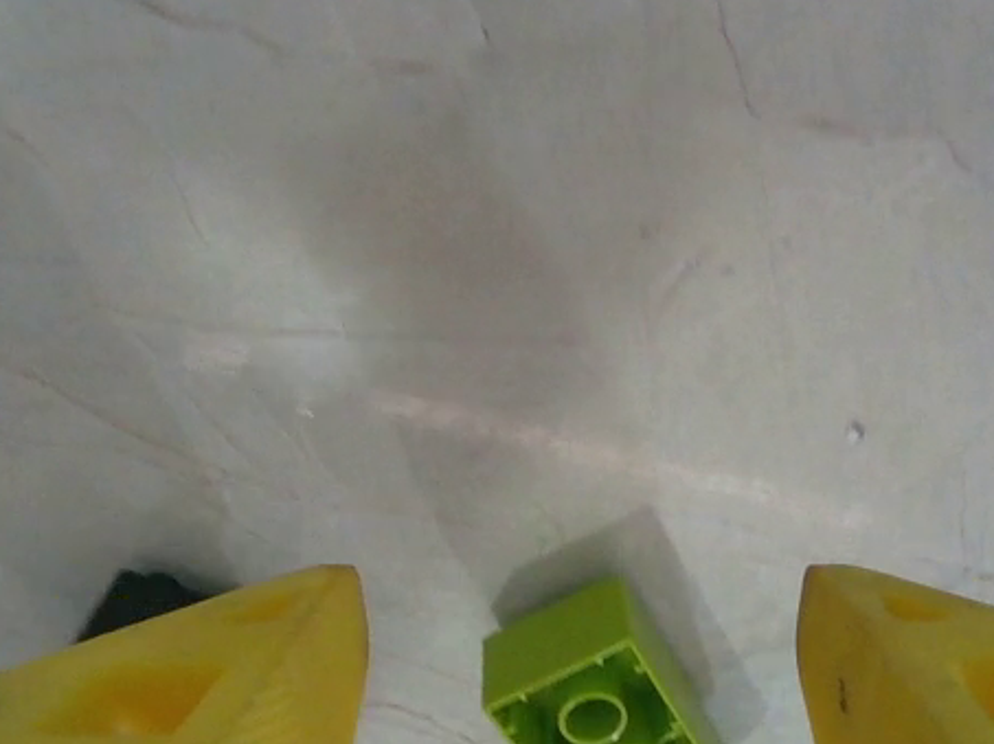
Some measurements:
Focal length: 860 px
Question: If someone named the wrong side of the lime-green brick at (611, 723) for the black cube at (137, 595) from the camera's view, which side would the error say: left or right?
Answer: Right.

Question: Were this image turned on its side clockwise, would the black cube at (137, 595) be shown below or above the lime-green brick at (611, 723)?
Answer: Above.

